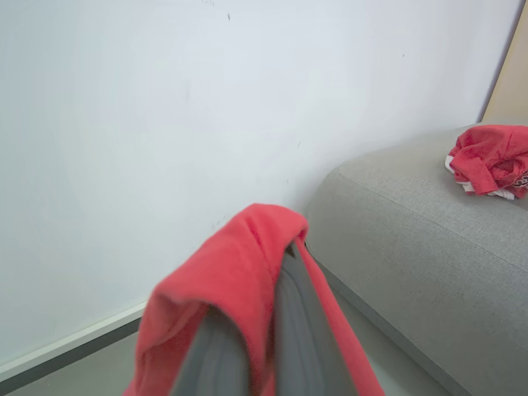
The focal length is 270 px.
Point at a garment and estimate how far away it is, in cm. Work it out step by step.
Position in the image: (508, 160)
Edges: (503, 197), (514, 125)
Size in pixels = sqrt((514 - 503)**2 + (197 - 125)**2) = 73 px
True size ~ 11.3 cm
Depth = focal length * true size / size in pixels = 270 * 11.3 / 73 = 41.8 cm
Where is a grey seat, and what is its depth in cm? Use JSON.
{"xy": [473, 273], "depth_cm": 37.6}
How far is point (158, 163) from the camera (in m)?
0.449
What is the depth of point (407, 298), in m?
0.456
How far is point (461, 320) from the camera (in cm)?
39.0
